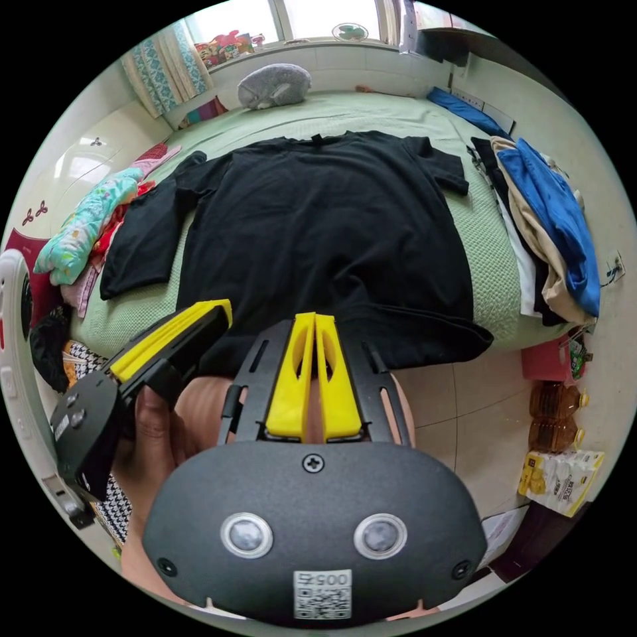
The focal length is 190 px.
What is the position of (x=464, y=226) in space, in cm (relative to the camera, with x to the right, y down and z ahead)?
(23.4, -15.8, 22.3)

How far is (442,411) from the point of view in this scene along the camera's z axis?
591 millimetres

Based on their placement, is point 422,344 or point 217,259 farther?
point 217,259

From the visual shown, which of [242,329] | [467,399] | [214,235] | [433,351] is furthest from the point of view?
[467,399]

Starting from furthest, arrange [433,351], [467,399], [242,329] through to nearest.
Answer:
1. [467,399]
2. [242,329]
3. [433,351]

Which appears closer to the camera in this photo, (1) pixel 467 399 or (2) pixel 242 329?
(2) pixel 242 329

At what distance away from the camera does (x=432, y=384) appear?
62.6cm

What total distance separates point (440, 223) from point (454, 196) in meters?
0.111

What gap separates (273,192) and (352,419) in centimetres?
37.3

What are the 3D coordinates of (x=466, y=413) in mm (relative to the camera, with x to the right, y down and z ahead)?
(605, 371, 569)

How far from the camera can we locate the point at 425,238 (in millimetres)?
220

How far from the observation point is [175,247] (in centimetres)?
28.8

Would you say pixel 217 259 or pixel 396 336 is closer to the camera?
pixel 396 336

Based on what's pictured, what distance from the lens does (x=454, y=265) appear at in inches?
8.16

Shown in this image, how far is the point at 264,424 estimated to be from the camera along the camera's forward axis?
61 mm

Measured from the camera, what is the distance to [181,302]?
0.261 meters

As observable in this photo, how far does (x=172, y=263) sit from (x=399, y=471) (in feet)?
1.418

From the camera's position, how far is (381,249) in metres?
0.221

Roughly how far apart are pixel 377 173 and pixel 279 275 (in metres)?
0.264

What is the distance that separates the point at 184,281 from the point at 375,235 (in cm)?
31.7

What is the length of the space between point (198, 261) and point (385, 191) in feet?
1.119

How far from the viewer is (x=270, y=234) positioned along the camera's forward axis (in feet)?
0.852

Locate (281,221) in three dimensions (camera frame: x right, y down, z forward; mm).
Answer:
(-62, -162, 265)
